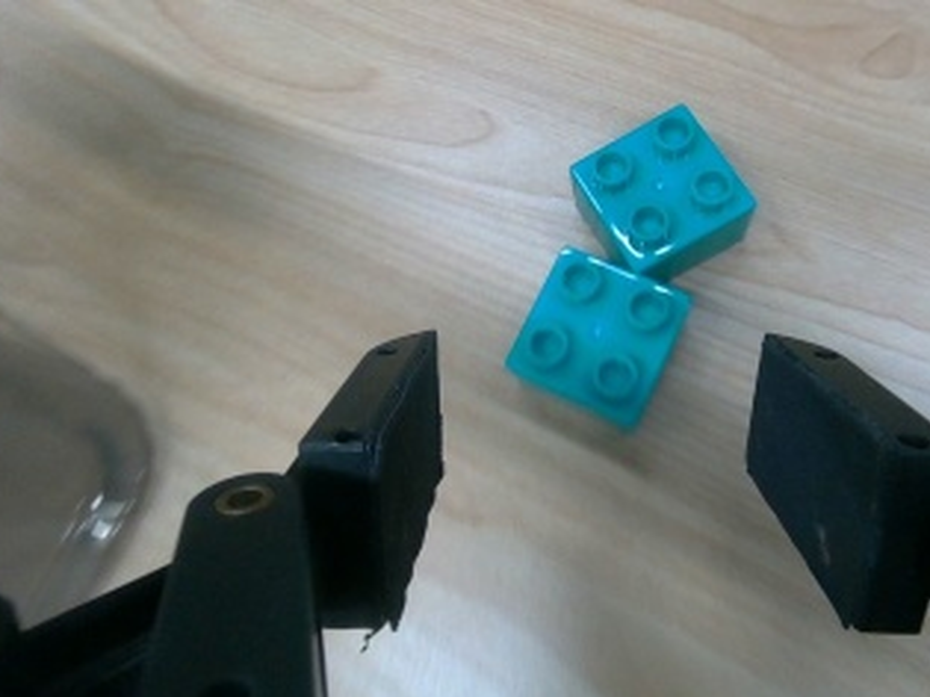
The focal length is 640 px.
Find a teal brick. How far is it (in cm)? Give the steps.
Location: (600, 329)
Opposite edges: (534, 302), (662, 364)
Size in the image = sqrt((662 - 534)**2 + (364 - 302)**2) = 142 px
Actual size ~ 3.1 cm
Distance from the camera = focal length * actual size / size in the image = 640 * 3.1 / 142 = 14.0 cm
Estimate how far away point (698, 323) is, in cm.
15.7
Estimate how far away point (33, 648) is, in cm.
5.6
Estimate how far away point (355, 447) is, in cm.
7.1
